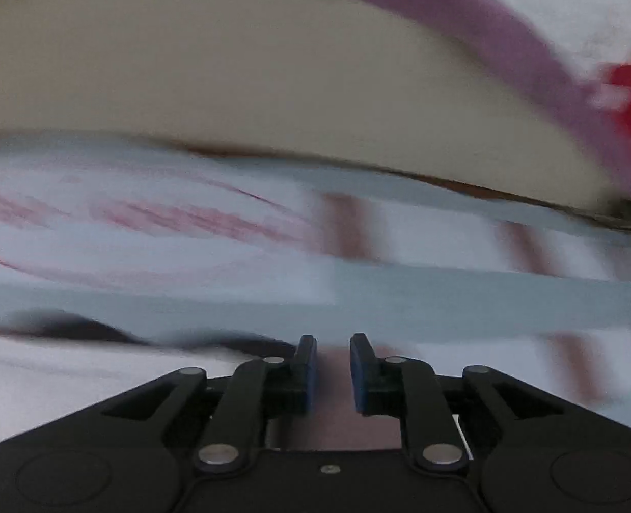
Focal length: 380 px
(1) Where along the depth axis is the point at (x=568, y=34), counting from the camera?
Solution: about 0.200 meters
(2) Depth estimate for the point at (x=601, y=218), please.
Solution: about 0.403 meters
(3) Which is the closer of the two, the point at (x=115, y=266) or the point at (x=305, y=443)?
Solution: the point at (x=305, y=443)
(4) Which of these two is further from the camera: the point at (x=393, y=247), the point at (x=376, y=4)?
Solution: the point at (x=393, y=247)
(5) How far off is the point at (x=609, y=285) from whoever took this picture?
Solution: about 0.318 meters
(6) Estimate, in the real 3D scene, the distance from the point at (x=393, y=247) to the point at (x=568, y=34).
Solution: about 0.216 meters
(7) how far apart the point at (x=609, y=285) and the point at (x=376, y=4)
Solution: about 0.355 meters
